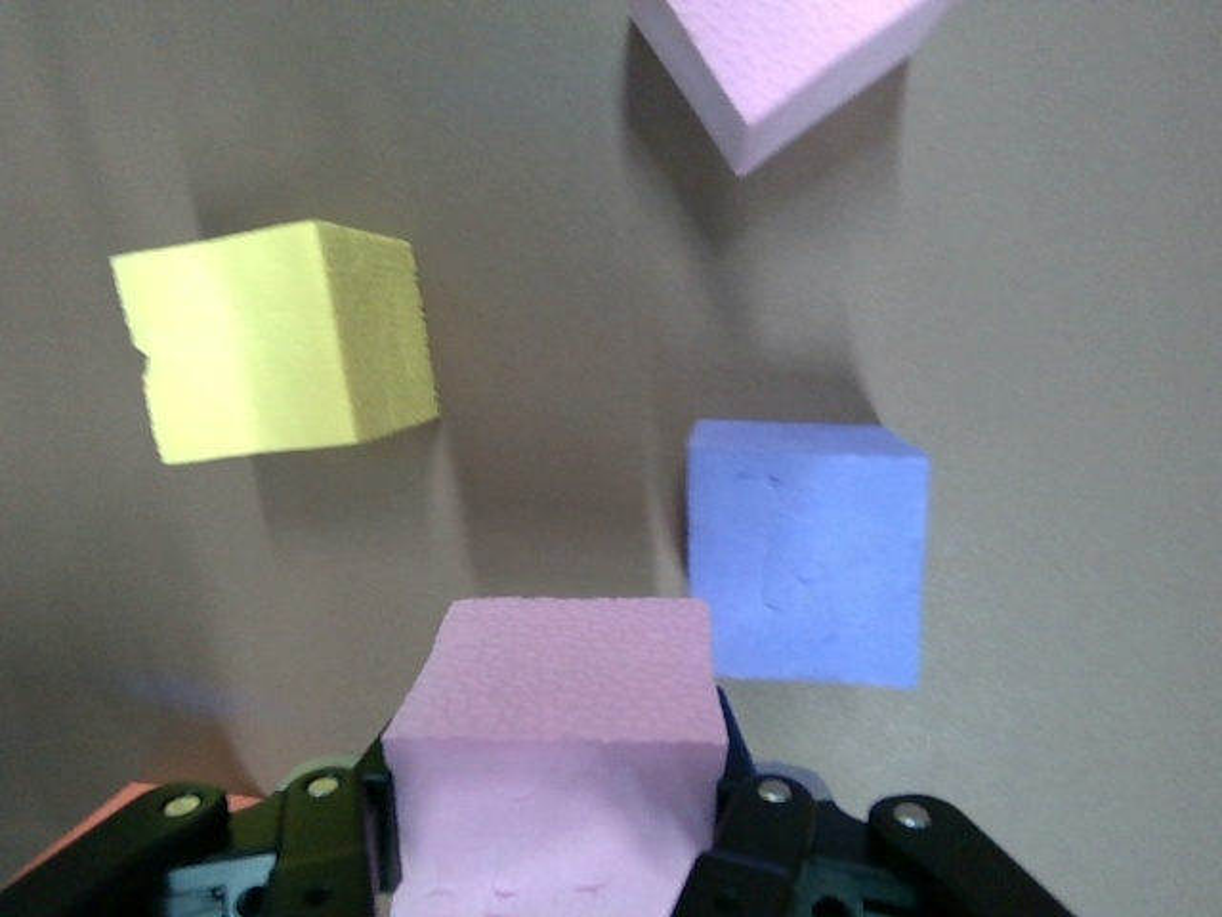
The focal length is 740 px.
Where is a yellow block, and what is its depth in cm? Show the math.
Location: (277, 342)
Endpoints: (146, 365), (424, 315)
Apparent size = √((424 - 146)² + (365 - 315)²) = 282 px
Real size ≈ 8.1 cm
Depth = focal length · real size / apparent size = 740 · 8.1 / 282 = 21.3 cm
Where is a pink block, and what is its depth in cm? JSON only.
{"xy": [556, 755], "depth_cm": 11.9}
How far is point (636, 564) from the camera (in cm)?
25.6
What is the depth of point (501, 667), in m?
0.139
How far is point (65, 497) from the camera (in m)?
0.284
